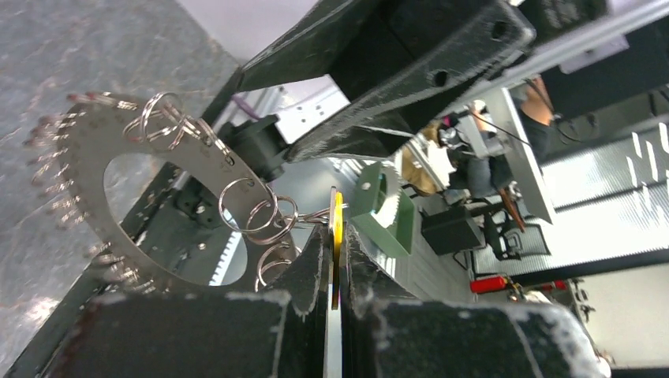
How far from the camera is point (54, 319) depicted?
1.099 ft

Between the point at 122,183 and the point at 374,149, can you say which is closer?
the point at 374,149

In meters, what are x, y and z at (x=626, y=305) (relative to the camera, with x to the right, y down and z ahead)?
(2.980, 1.205, 3.512)

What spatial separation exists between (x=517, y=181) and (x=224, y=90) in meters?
0.780

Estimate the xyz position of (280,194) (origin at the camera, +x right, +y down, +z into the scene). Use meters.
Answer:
(-0.115, 0.008, 0.662)

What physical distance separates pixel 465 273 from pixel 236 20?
4.003 metres

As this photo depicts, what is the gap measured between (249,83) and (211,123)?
45.1 centimetres

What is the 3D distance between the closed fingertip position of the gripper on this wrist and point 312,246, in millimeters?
36

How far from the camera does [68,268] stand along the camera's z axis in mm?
357

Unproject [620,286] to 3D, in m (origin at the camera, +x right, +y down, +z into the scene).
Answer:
(2.991, 1.032, 3.593)

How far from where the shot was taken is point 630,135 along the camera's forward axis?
3.840 m

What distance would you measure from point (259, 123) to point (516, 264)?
427.4cm

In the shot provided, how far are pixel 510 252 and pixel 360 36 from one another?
4278 mm

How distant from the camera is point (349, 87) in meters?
0.218

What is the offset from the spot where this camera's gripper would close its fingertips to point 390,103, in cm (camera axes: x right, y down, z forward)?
(2.6, -6.0, 1.4)

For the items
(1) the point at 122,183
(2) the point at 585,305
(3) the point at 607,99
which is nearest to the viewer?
(1) the point at 122,183

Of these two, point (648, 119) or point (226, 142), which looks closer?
point (226, 142)

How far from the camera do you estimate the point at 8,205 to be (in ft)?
1.100

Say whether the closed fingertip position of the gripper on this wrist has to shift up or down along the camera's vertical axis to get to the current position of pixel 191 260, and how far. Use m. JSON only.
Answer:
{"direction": "down", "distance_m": 0.079}

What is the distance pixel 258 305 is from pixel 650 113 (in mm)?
5363

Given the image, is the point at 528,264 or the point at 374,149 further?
the point at 528,264

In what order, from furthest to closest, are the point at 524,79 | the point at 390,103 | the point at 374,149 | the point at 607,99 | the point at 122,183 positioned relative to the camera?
the point at 607,99
the point at 524,79
the point at 122,183
the point at 374,149
the point at 390,103

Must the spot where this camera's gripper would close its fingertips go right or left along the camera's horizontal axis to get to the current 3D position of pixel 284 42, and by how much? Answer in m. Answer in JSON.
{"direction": "left", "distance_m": 0.025}

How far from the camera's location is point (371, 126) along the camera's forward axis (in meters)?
0.181

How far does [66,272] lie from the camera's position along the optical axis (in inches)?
13.97

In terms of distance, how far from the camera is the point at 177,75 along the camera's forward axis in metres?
0.556

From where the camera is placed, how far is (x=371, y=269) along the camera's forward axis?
0.093m
